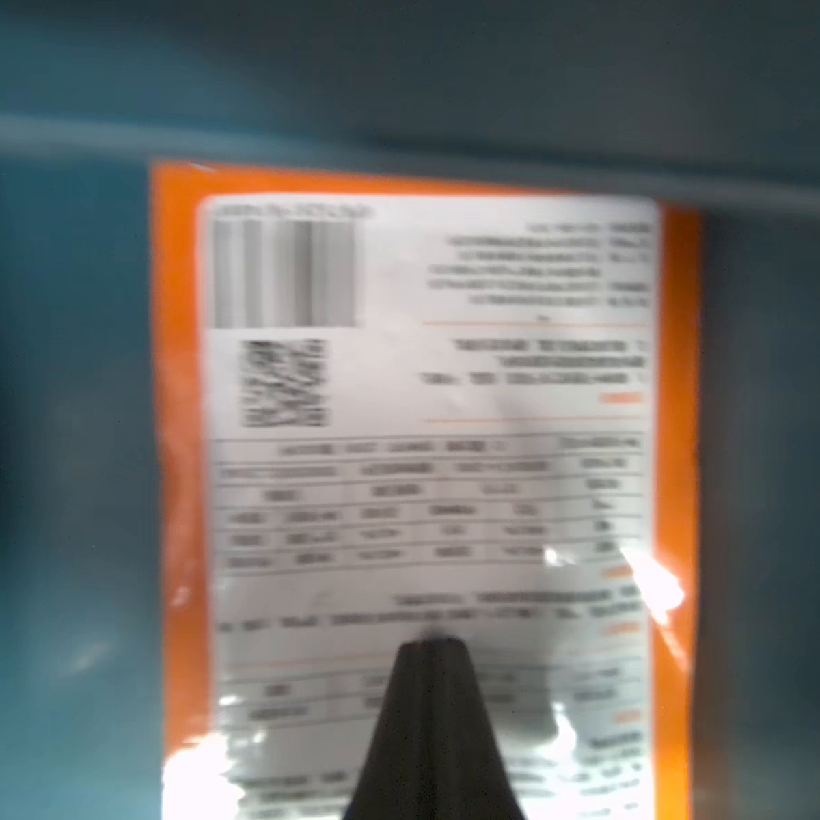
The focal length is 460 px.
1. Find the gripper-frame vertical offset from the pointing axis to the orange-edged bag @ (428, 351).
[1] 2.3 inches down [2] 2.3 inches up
[2] 2.3 inches up
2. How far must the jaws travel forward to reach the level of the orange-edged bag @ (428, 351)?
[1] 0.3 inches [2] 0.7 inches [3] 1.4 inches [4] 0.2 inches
[2] 0.7 inches
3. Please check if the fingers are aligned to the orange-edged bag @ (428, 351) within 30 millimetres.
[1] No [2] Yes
[1] No
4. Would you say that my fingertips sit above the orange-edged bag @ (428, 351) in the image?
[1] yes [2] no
[2] no
